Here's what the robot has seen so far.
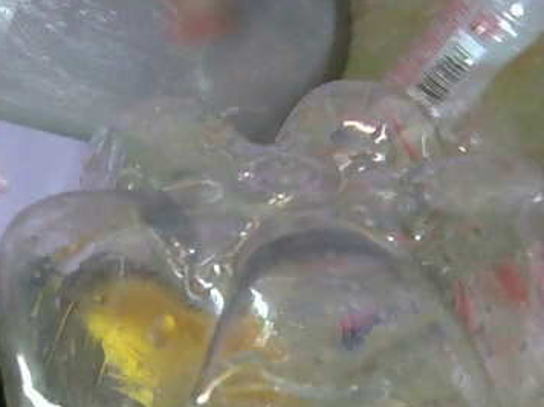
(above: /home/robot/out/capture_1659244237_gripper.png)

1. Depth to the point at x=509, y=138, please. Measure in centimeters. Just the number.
35.8
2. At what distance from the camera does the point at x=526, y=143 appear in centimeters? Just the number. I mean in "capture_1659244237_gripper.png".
34.7
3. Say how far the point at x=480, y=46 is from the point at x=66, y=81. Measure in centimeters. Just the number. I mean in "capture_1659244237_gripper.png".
25.0
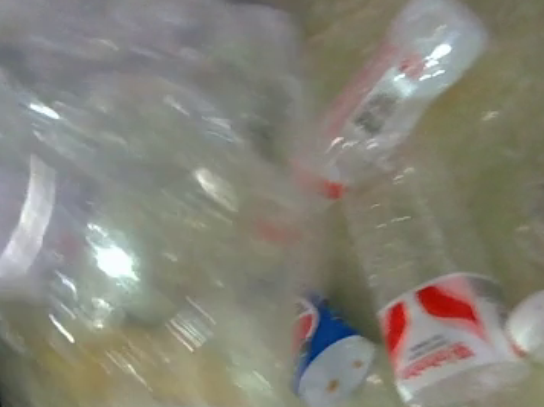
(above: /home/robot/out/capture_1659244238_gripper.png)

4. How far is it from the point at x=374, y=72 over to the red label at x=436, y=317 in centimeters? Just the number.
16.3
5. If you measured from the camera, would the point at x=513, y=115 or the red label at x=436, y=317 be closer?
red label at x=436, y=317
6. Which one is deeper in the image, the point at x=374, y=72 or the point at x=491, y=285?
point at x=374, y=72
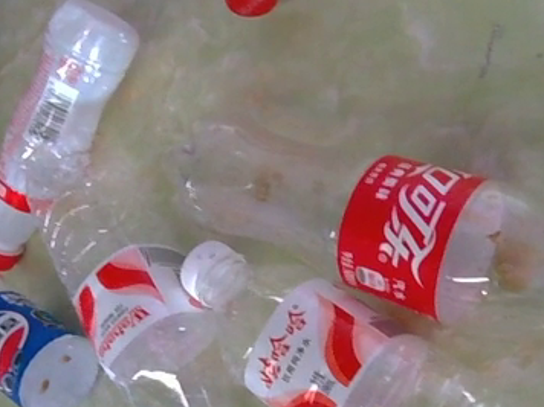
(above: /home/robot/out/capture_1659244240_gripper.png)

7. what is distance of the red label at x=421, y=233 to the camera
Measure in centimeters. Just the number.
22.3
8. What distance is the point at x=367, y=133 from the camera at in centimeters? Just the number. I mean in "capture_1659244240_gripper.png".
31.5
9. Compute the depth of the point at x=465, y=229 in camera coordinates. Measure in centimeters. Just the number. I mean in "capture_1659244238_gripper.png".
36.1
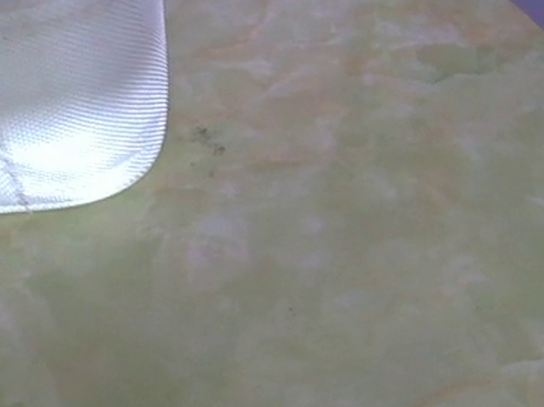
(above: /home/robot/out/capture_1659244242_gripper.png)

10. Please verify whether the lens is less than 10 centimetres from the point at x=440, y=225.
No.
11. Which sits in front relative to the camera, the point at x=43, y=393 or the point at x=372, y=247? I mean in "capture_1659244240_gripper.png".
point at x=372, y=247
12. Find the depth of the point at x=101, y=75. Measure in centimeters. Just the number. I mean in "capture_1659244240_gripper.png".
38.6
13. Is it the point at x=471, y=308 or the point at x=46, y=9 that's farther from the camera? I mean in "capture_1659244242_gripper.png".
point at x=471, y=308
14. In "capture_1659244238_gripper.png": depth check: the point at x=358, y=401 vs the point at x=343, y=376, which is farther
point at x=358, y=401
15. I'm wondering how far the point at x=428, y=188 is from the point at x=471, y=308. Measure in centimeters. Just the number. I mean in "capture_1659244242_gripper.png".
5.4
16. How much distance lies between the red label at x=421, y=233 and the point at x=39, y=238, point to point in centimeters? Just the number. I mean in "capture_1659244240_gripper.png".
32.6
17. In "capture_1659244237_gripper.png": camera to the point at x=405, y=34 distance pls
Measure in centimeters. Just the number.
45.0
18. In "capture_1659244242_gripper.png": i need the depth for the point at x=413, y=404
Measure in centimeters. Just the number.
17.2
